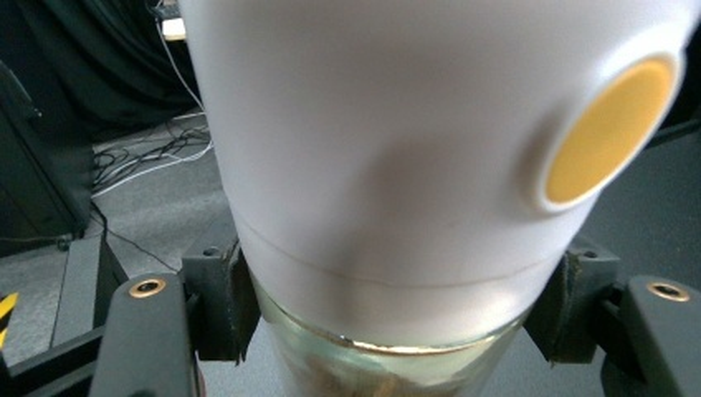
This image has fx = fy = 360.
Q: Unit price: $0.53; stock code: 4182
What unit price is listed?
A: $0.53
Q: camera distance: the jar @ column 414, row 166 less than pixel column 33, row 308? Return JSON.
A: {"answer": true}
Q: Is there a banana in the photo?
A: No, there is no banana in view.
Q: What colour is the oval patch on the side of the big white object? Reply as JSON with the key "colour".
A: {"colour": "yellow"}
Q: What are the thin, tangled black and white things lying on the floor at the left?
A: Cables
